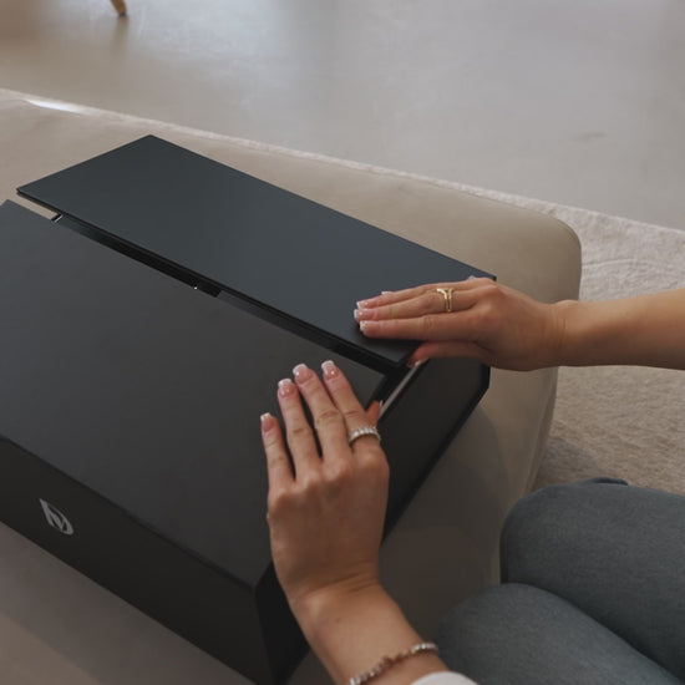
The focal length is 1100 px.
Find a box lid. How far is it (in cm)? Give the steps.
Pixel: (247, 237)
Opposite edges: (19, 188), (486, 274)
Size in pixels = sqrt((486 - 19)^2 + (274 - 188)^2) = 475 px
Real size ≈ 38.0 cm
Depth = focal length * real size / size in pixels = 1100 * 38.0 / 475 = 88.0 cm
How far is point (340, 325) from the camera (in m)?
0.800
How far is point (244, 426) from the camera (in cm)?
74.5
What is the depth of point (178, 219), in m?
0.885
